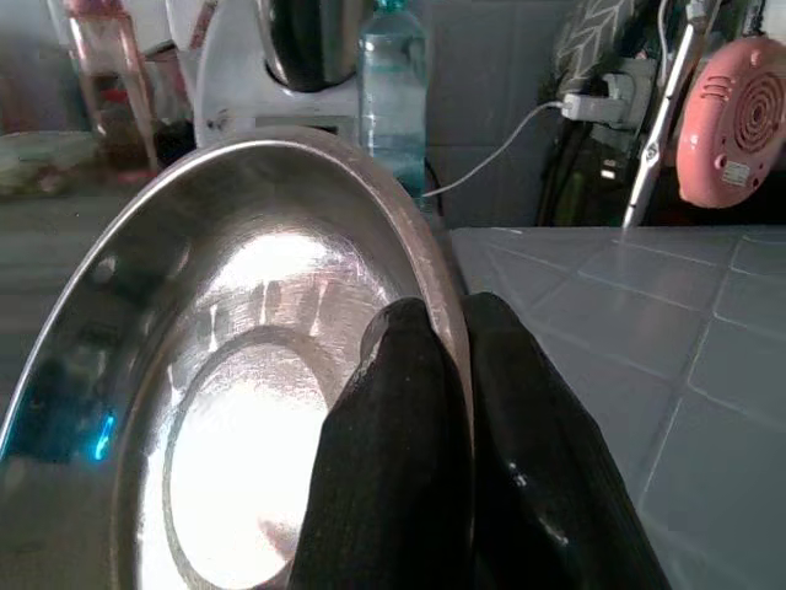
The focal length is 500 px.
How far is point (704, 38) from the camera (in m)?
0.468
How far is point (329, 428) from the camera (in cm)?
6.6
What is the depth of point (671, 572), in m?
0.174
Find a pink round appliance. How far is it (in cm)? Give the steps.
Position in the image: (733, 123)
Endpoints: (730, 42), (730, 207)
Apparent span = 207 - 42 = 165 px
True span ≈ 14.8 cm
Distance = focal length * true span / apparent span = 500 * 14.8 / 165 = 44.8 cm
